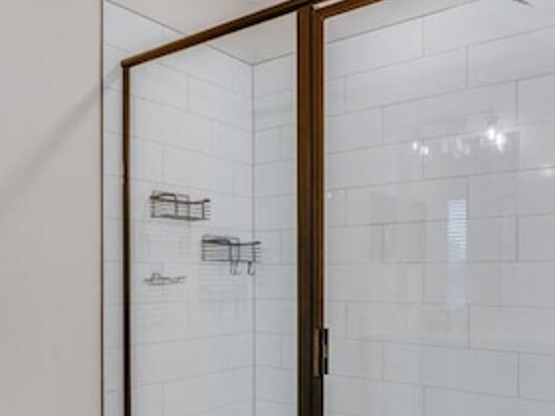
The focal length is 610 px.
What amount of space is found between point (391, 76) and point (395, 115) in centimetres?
15

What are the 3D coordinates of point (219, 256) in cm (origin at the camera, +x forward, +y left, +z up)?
(265, 26, -21)

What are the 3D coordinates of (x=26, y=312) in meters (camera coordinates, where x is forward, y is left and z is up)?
(1.78, 0.78, -0.32)

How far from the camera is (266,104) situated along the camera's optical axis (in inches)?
112

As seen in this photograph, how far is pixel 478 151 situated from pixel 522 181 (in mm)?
179

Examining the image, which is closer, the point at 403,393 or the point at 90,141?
the point at 90,141

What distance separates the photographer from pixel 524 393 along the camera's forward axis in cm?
225

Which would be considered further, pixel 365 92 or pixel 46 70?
pixel 365 92

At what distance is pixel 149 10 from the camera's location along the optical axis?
2376 mm

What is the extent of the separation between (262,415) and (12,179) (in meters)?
1.62

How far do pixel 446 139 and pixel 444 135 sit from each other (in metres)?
0.02

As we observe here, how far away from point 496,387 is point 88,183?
159 cm

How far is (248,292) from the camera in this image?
2.79 m

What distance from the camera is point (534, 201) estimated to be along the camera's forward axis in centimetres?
226

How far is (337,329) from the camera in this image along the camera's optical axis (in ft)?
8.27

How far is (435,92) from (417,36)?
0.73ft

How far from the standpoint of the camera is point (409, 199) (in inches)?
97.6

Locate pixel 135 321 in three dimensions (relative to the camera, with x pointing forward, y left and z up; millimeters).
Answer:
(2170, 520, -418)

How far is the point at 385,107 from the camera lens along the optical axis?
2563 millimetres

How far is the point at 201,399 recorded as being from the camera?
2476mm

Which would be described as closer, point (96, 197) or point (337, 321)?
point (96, 197)
